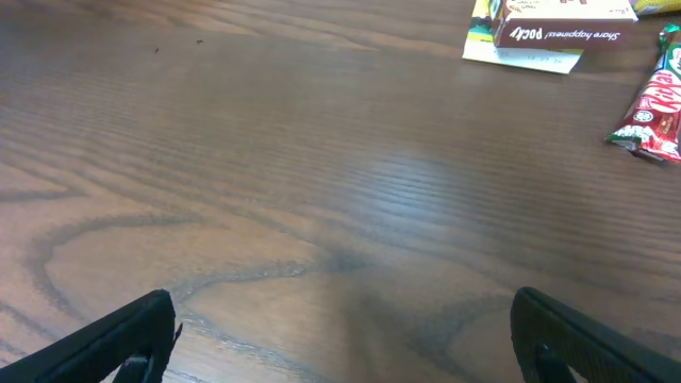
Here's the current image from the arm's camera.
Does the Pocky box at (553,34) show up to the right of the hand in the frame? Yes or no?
Yes
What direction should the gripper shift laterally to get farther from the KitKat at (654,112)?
Left
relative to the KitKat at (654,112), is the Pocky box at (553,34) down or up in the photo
Up
